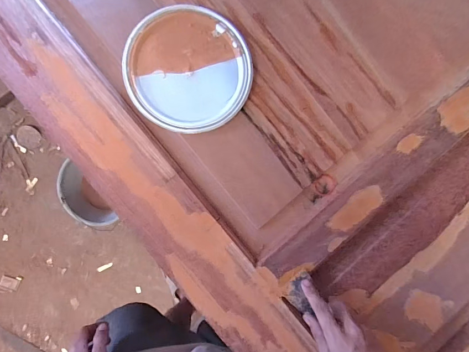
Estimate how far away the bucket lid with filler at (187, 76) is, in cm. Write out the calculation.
Opposite edges: (121, 68), (253, 68)
True size ≈ 18.7 cm
Size in pixels = 253 - 121 = 132 px
Focal length ≈ 320 px
Depth = focal length · true size / size in pixels = 320 · 18.7 / 132 = 45.3 cm
